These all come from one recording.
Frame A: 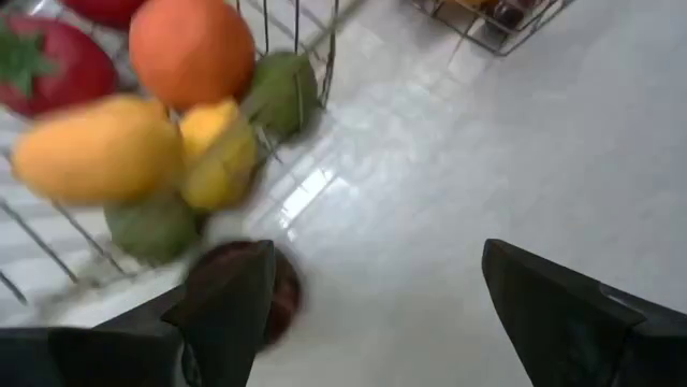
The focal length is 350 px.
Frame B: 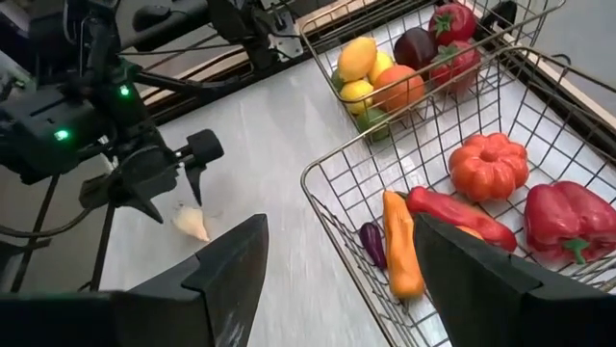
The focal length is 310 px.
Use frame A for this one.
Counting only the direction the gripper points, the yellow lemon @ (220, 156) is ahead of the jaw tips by 3.9 inches.
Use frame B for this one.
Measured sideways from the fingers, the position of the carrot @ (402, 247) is 3.5 inches to the right.
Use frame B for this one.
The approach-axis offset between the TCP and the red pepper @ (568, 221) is 6.2 inches.
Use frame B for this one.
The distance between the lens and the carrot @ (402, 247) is 13.3 inches.
